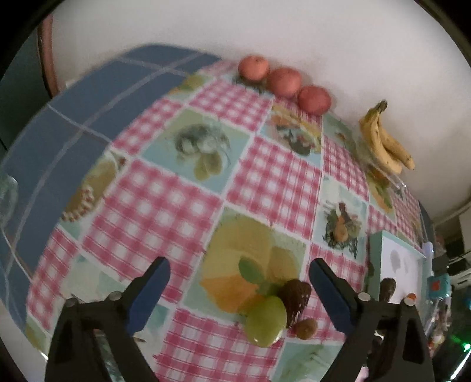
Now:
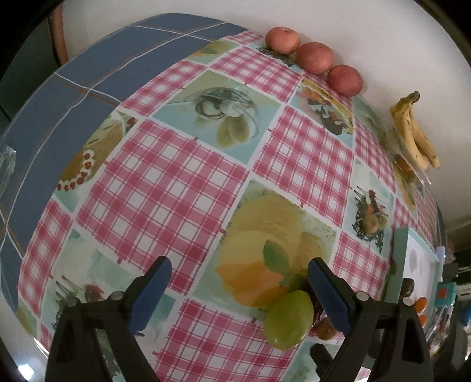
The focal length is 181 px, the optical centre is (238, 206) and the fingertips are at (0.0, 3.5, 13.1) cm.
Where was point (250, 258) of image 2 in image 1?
[229, 272]
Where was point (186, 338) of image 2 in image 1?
[180, 341]
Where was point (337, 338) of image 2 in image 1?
[319, 338]
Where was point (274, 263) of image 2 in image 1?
[250, 275]
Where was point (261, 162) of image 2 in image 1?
[233, 190]
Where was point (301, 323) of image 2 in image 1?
[277, 325]
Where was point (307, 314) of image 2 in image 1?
[281, 317]
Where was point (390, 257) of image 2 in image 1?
[367, 261]
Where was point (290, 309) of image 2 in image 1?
[267, 314]
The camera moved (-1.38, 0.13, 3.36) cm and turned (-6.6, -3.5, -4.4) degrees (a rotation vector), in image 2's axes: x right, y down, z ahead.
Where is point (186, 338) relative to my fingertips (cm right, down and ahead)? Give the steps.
In image 1: (180, 341)
Lens distortion: too large to triangulate
Depth by eye ≈ 11.6 cm
Right of the camera ≈ -4.3 cm
Down from the camera ≈ 10.9 cm
From the fingertips = (right, down, depth) - fingertips = (-4.3, 10.9, 11.6) - (0.0, 3.5, 13.1) = (-4.3, 7.4, -1.5) cm
Would closing now pinch that exact spot? no
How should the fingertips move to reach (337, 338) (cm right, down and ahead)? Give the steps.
In image 1: (319, 338)
Lens distortion: too large to triangulate
Depth by eye ≈ 14.8 cm
Right of the camera ≈ 11.8 cm
Down from the camera ≈ 15.7 cm
From the fingertips = (right, down, depth) - fingertips = (11.8, 15.7, 14.8) - (0.0, 3.5, 13.1) = (11.8, 12.2, 1.7) cm
Would closing now pinch that exact spot? no
